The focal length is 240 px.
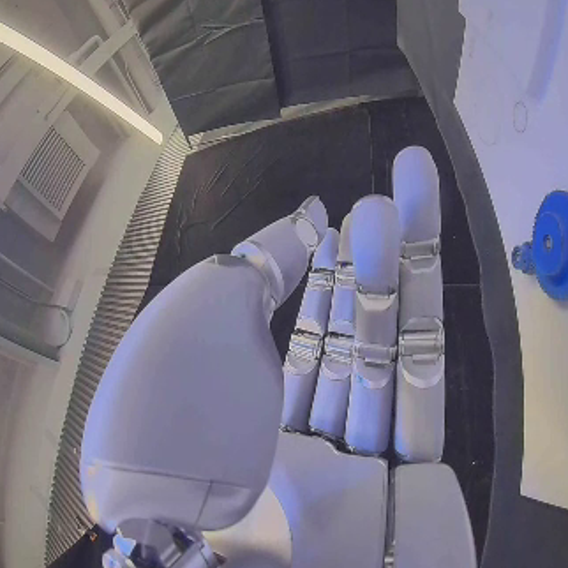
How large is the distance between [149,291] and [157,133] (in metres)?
1.104

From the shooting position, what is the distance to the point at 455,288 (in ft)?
2.283

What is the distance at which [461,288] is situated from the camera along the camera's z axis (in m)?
0.689

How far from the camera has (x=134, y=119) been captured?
1.307 metres

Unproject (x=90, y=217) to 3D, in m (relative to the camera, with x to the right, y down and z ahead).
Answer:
(-1.506, -0.435, 1.484)

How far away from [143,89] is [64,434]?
2339 mm

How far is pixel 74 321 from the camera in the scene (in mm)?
1209

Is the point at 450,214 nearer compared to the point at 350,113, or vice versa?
the point at 450,214

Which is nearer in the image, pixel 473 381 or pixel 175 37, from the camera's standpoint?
pixel 473 381

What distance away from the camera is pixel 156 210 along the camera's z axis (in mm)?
1336

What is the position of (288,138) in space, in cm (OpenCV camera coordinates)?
(3.0, -59.5, 115.1)

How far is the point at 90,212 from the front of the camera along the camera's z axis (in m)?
1.506

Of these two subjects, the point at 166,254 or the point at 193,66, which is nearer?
the point at 193,66

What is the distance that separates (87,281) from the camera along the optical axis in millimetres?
1301

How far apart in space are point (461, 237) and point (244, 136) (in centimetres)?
116.0

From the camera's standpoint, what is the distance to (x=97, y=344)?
111.3 cm

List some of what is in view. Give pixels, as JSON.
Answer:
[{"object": "gear", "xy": [558, 244]}]

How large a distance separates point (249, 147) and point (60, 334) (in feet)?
5.218
